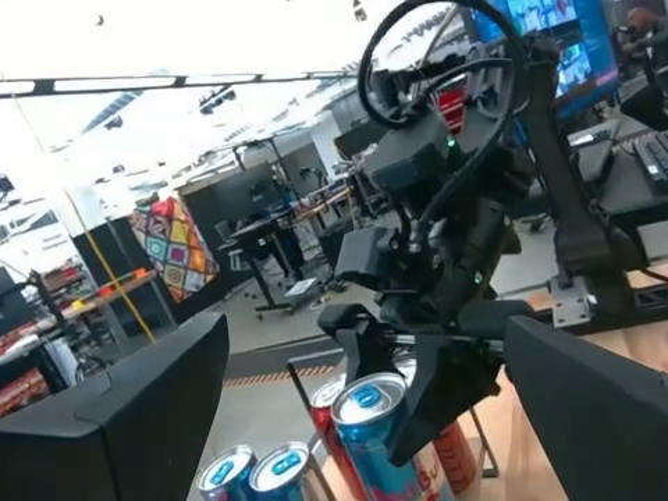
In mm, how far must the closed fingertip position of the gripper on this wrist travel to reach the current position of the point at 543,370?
39

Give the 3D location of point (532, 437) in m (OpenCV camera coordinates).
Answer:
(0.227, 0.215, 0.515)

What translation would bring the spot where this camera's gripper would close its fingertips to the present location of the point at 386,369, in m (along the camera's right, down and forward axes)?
(0.031, 0.069, 0.228)

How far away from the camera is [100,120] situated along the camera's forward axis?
197.32 inches

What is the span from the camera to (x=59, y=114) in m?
4.697

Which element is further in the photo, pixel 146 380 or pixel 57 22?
pixel 57 22

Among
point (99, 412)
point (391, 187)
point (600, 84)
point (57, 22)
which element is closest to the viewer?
point (99, 412)

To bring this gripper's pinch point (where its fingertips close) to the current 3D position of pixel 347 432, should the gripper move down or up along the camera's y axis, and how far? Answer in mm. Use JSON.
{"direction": "down", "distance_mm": 92}

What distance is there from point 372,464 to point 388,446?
1.7 centimetres

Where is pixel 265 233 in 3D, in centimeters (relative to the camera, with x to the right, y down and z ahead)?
(-67.8, -16.9, 442.4)

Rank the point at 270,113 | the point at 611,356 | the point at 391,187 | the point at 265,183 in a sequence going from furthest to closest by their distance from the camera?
the point at 270,113 > the point at 265,183 > the point at 391,187 > the point at 611,356

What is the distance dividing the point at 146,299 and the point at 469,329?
455.1 cm

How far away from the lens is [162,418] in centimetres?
7.2

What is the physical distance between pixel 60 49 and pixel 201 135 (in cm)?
195.0

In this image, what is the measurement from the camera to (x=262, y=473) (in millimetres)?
351

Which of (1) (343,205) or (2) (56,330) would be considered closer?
(2) (56,330)

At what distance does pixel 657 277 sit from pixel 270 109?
5.379m

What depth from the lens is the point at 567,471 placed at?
84 millimetres

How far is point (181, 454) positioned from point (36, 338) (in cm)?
341.6

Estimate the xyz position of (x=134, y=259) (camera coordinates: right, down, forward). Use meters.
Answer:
(-2.168, 0.099, 4.841)

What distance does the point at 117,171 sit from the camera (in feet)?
16.935

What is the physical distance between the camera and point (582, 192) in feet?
1.938

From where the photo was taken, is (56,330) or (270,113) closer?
(56,330)

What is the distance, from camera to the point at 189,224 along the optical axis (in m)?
5.612

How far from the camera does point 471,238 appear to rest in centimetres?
32.8

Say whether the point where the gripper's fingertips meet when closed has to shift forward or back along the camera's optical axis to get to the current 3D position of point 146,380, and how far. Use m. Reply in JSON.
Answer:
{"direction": "back", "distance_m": 0.040}

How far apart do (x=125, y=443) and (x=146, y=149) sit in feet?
18.982
